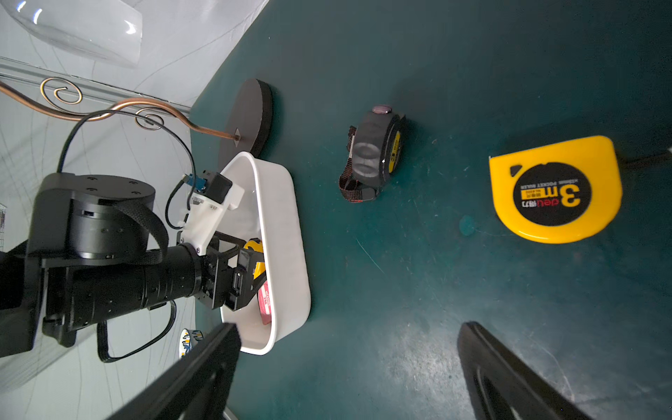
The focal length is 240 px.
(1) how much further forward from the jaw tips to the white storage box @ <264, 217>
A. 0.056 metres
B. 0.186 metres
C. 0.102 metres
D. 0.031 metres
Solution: B.
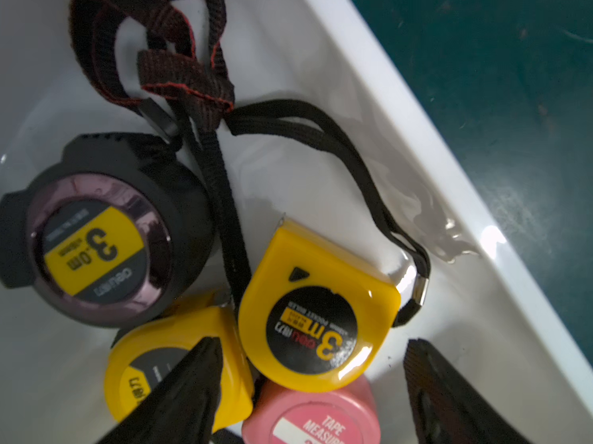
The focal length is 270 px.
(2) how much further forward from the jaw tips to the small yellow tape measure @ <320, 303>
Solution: 0.014 metres
